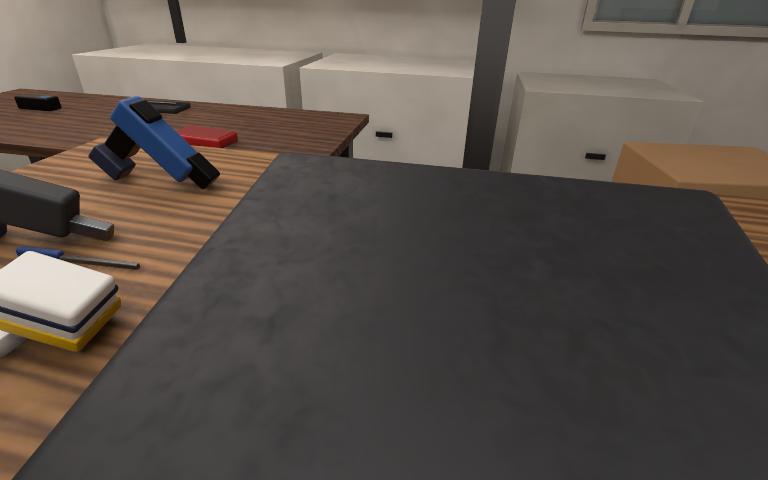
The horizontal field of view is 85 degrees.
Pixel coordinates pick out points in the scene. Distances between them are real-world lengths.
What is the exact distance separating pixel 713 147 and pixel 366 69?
1676mm

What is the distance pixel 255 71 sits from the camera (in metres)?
2.442

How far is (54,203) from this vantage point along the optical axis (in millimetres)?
786

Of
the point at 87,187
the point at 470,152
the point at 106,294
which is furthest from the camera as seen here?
the point at 87,187

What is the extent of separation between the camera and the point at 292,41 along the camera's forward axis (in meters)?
3.041

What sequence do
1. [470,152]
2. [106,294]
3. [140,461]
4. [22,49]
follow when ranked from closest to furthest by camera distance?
1. [140,461]
2. [106,294]
3. [470,152]
4. [22,49]

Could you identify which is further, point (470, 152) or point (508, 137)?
point (508, 137)

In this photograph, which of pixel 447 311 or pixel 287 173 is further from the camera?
pixel 287 173

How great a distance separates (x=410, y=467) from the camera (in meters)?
0.342

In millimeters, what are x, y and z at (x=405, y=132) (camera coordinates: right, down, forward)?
(125, -625, 2443)

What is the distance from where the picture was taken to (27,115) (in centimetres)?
187.2

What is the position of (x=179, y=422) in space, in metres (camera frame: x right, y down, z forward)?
(-0.181, 0.162, 0.373)

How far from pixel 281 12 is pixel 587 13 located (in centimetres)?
201.7

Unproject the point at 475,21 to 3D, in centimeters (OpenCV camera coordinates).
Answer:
(59.9, -143.0, 274.8)

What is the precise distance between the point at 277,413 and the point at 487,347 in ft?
0.700

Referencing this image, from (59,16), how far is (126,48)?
46.9cm

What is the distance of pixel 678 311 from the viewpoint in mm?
464

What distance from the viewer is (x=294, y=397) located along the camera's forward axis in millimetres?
390

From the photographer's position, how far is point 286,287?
498 millimetres

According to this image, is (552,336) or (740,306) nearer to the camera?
(552,336)

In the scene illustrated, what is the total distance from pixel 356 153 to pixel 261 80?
27.22 inches

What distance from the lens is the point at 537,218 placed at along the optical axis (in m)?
0.597

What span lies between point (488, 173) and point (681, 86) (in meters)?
2.796
